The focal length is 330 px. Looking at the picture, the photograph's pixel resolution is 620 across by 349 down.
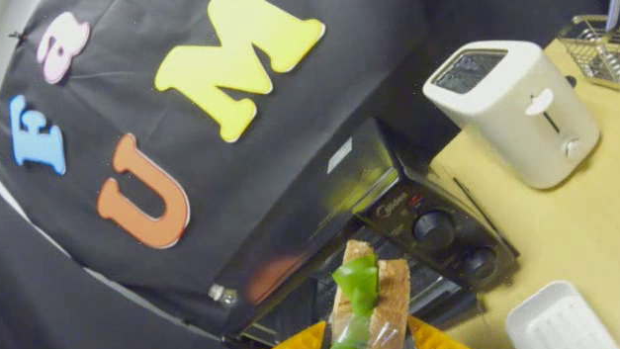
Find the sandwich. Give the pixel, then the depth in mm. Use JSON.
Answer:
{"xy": [369, 338], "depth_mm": 106}

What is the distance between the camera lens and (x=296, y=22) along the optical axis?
0.603m

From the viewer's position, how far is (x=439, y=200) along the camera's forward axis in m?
0.250

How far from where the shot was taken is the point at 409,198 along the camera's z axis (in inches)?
9.80

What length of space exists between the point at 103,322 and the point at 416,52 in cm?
115.3

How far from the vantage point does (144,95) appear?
0.721m

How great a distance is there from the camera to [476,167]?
0.457m

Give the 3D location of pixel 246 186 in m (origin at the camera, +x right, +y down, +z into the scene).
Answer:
(-0.153, 0.031, 0.757)

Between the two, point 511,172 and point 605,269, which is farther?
point 511,172

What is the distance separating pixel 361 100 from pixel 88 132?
0.780 meters

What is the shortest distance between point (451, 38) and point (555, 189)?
429 millimetres

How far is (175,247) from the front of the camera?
0.860m

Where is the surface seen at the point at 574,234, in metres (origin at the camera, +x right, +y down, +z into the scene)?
(0.270, 0.067, 0.239)

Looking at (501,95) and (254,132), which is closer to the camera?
(501,95)

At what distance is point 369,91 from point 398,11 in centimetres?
20.7

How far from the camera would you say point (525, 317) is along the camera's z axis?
22.0cm

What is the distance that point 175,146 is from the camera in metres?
0.756
